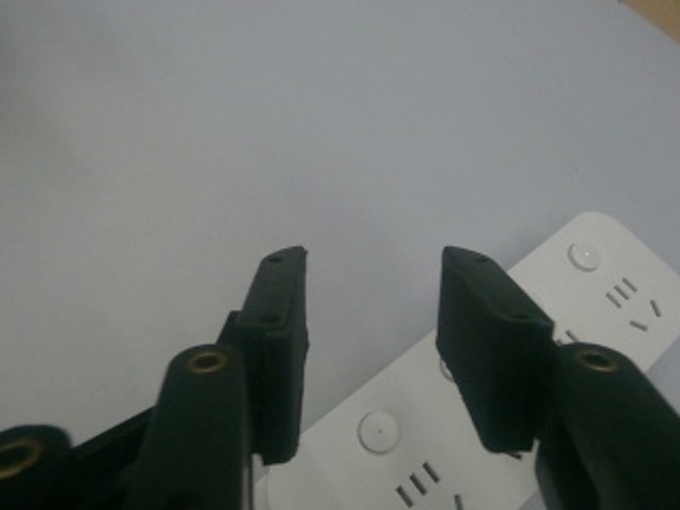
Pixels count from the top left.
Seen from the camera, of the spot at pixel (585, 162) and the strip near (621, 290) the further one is the spot at pixel (585, 162).
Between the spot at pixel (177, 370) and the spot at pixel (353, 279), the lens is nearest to the spot at pixel (177, 370).
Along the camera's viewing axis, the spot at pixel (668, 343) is 203 mm out.
